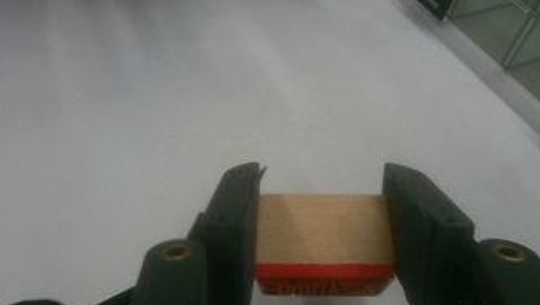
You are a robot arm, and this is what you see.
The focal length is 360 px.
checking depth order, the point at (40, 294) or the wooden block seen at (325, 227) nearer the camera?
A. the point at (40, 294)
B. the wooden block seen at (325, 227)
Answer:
B.
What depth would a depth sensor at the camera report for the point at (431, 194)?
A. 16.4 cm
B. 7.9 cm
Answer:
B.
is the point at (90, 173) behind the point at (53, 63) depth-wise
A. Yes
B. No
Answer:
B.
